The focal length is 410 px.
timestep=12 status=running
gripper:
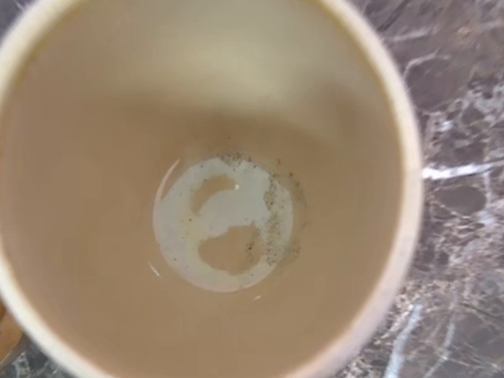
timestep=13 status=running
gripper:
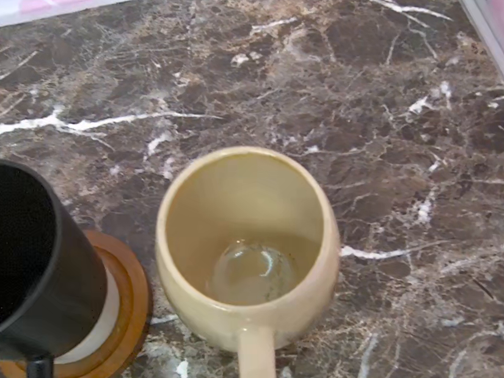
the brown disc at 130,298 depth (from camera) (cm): 27.4
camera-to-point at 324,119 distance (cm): 35.0
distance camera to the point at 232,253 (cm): 28.7
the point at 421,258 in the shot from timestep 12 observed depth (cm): 17.1
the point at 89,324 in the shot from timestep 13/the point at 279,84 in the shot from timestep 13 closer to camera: point at 89,324 in the shot from timestep 13
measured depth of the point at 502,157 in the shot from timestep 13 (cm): 32.2
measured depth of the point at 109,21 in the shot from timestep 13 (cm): 42.4
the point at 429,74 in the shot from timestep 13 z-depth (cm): 36.6
